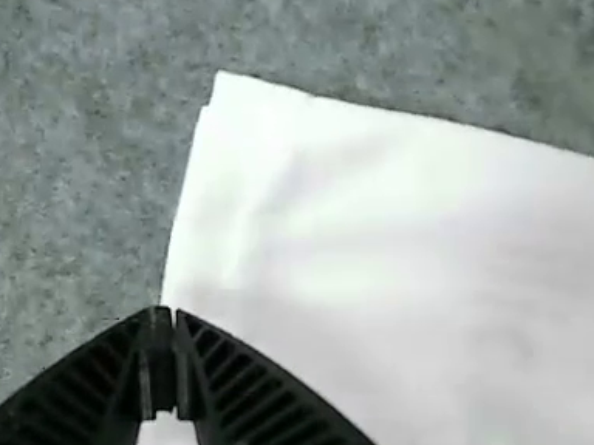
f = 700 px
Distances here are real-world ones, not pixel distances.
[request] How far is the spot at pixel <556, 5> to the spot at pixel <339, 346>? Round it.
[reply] 8 cm
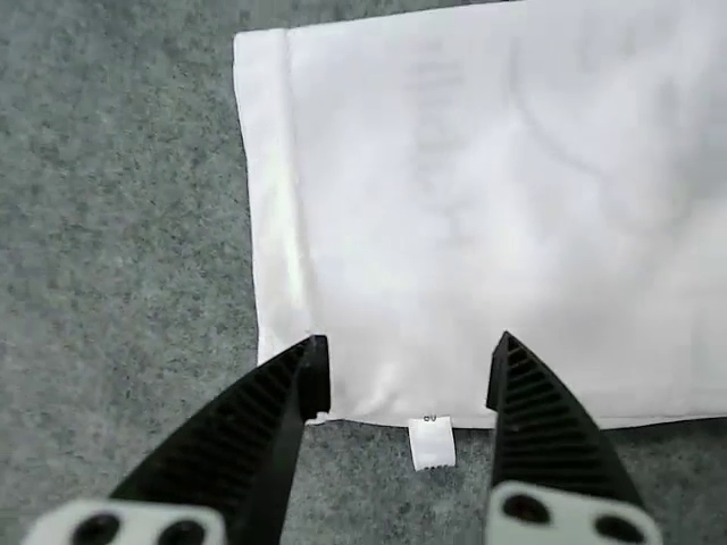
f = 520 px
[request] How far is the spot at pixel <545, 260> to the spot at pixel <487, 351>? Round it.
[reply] 4 cm
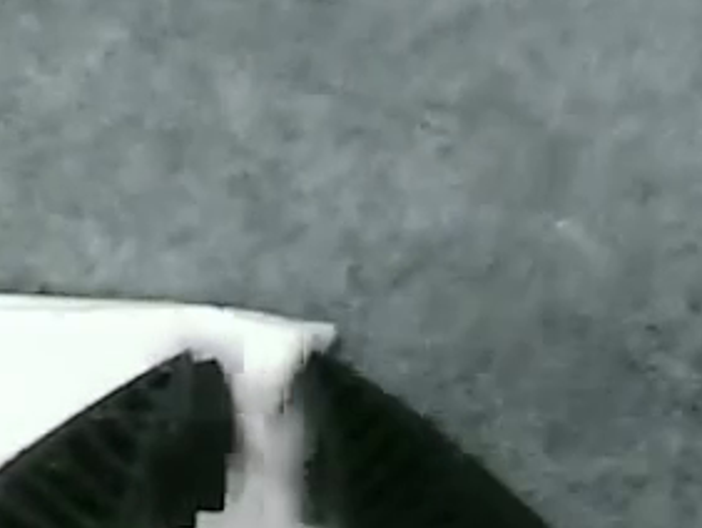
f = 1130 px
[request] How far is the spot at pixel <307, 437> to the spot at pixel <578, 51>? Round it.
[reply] 5 cm
